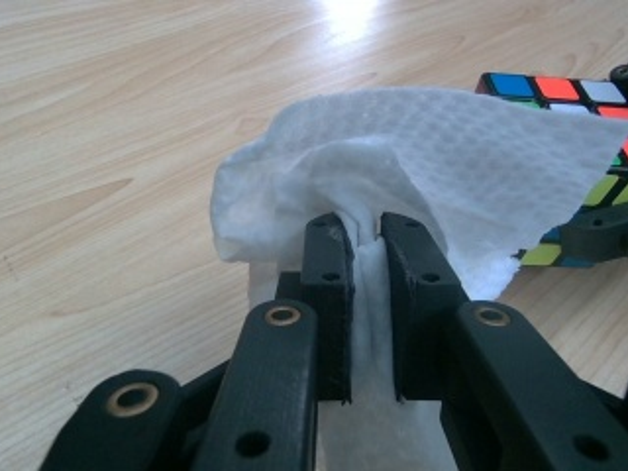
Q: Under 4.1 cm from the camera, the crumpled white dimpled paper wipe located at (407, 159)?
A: No.
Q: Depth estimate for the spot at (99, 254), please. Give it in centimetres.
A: Maybe 18.9 cm.
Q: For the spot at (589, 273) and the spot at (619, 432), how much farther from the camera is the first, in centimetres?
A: The spot at (589, 273) is 16.6 cm farther back.
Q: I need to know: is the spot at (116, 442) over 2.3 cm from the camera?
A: Yes.
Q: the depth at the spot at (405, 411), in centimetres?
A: 8.5 cm.
